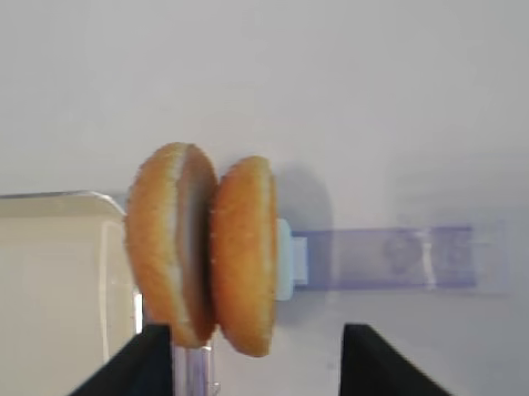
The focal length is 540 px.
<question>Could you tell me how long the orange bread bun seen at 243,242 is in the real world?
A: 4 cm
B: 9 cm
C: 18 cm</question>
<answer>B</answer>
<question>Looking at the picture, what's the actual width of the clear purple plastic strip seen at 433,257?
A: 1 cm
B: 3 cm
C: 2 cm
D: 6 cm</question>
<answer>B</answer>
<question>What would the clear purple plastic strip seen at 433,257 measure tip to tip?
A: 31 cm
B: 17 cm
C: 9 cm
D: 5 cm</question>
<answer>C</answer>
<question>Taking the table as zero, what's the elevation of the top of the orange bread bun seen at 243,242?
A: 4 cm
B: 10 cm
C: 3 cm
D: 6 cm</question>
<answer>B</answer>
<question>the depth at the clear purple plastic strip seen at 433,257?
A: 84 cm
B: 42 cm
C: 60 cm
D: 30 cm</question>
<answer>D</answer>
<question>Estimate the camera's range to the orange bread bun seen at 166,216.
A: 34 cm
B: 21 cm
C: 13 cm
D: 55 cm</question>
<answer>B</answer>
